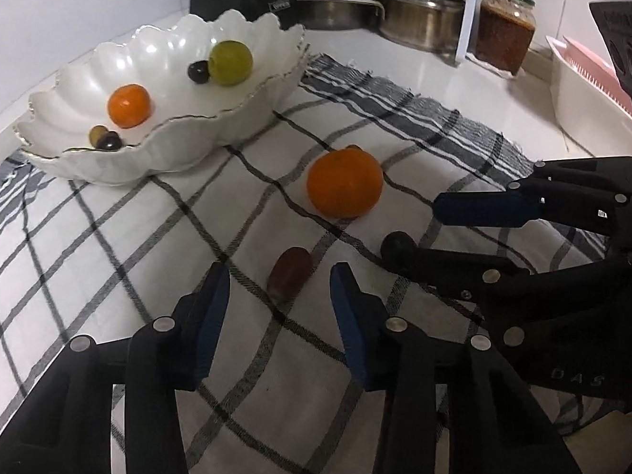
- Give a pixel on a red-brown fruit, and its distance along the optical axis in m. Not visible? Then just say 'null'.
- x=290, y=273, 0.15 meters
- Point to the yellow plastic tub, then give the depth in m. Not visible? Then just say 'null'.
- null
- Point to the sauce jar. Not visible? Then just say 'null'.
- x=506, y=31
